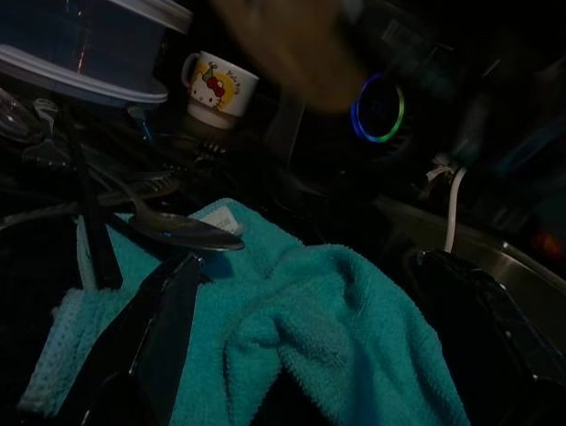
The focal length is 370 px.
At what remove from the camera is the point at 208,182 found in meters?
0.30

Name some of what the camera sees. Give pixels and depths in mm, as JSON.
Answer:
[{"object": "printed mug", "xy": [219, 87], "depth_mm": 490}]

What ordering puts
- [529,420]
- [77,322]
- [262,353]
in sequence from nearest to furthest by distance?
[529,420]
[77,322]
[262,353]

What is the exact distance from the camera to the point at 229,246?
18.5 centimetres

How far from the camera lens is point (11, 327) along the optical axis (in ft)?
0.39

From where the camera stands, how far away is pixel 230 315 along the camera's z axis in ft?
0.49

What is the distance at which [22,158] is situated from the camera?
0.21m

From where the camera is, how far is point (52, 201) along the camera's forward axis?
195 millimetres

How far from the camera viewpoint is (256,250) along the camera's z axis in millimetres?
210

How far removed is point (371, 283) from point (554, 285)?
727mm

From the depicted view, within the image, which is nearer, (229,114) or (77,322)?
(77,322)

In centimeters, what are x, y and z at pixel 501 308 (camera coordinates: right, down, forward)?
(4.7, 2.0, 7.8)

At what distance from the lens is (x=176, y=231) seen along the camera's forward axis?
0.19 meters

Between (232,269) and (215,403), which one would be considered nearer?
(215,403)

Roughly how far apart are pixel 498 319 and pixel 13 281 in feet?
0.52

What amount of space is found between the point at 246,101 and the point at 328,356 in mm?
434

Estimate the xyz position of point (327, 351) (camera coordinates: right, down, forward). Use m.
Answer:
(0.017, 0.052, 0.139)

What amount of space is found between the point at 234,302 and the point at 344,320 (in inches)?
1.93
